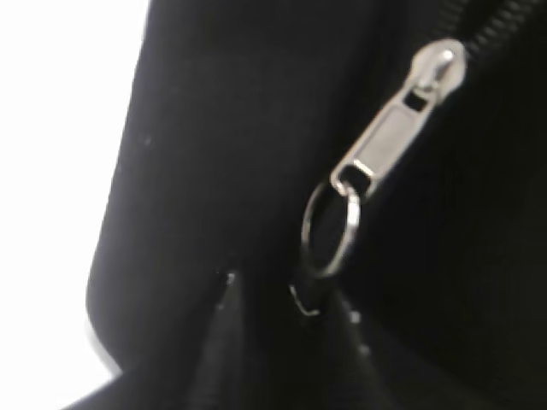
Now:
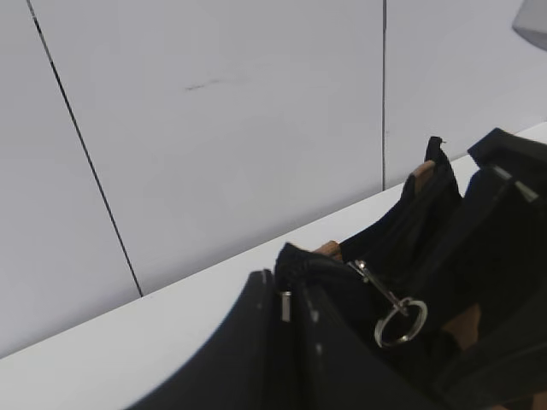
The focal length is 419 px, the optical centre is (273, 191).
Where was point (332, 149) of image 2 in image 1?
out of view
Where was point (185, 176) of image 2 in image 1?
out of view
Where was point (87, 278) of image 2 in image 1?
out of view
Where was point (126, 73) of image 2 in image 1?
out of view
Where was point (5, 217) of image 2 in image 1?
out of view
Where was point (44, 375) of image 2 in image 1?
out of view
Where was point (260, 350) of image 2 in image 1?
on the gripper
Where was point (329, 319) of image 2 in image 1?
on the gripper
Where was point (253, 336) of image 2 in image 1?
on the gripper
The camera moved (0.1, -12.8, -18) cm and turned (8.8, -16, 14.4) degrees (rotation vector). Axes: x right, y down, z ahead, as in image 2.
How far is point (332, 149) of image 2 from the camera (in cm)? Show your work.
Match in image 1: out of view, so can't triangulate
Depth ~ 57.8 cm
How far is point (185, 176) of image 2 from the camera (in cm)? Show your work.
Match in image 1: out of view, so can't triangulate
Depth ~ 49.1 cm
